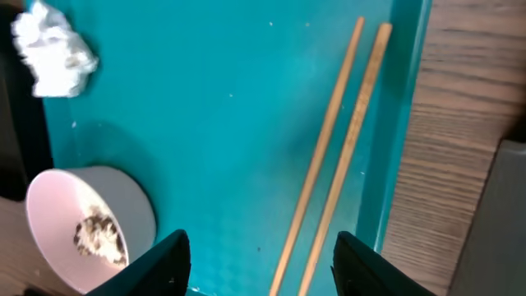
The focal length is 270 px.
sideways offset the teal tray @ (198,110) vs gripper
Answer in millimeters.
49 millimeters left.

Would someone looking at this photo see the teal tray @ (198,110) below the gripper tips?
No.

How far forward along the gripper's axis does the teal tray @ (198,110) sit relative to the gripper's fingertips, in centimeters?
Looks like 12.7 centimeters.

